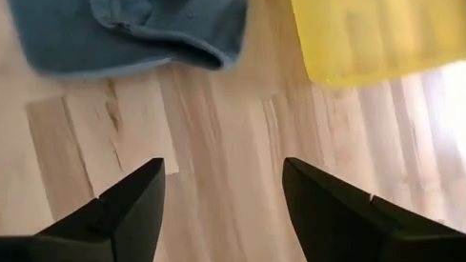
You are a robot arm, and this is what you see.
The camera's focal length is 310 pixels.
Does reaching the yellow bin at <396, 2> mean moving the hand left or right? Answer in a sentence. To grasp the yellow bin at <396, 2>, the jaws have to slide right.
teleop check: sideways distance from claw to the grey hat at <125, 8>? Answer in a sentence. Seen from the wrist camera, the grey hat at <125, 8> is offset from the fingertips by 0.087m left.
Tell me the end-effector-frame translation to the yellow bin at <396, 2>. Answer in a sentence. In the gripper's frame, the offset from the fingertips to the yellow bin at <396, 2> is 0.226m right, 0.057m up and 0.300m forward.
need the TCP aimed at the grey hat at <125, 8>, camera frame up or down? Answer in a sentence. To point right at the grey hat at <125, 8>, the image-frame shift for the gripper is up.
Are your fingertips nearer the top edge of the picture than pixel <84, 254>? Yes.
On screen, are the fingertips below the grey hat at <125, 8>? Yes.
